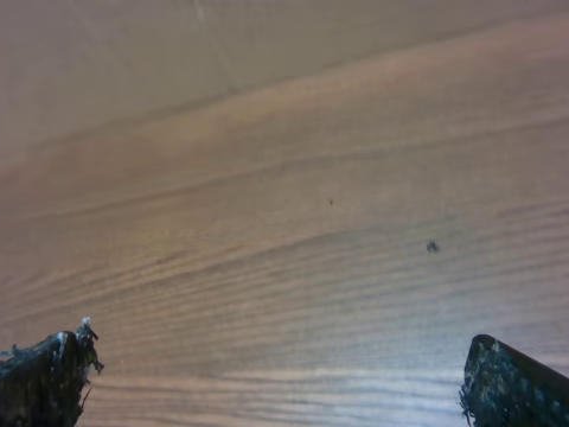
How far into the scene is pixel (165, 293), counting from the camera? 37.2 cm, roughly.
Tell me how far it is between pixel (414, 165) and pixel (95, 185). I'd say 40.8 cm.
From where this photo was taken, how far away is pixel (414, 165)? Around 36.7 cm.
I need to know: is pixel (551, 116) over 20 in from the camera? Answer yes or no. No
